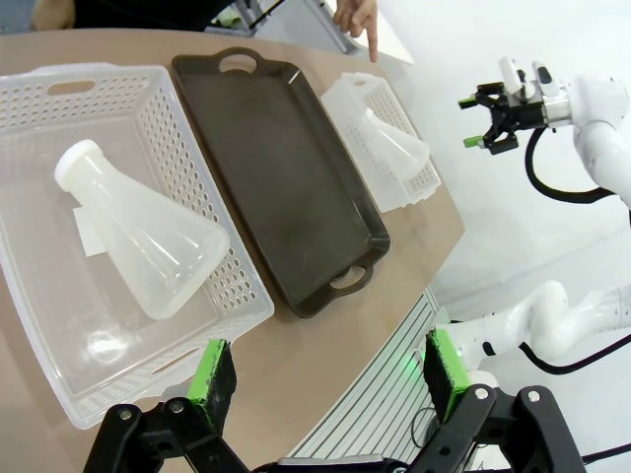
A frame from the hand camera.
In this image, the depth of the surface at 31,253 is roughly 24.7 centimeters.
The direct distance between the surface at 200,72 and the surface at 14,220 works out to 33.6 centimeters.
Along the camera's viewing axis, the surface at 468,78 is 138.2 centimeters out.
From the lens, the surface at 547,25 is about 108.2 centimeters away.
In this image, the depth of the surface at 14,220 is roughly 24.1 centimeters.
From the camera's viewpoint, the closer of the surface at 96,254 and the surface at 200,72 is the surface at 96,254.
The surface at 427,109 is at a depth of 154.2 centimeters.
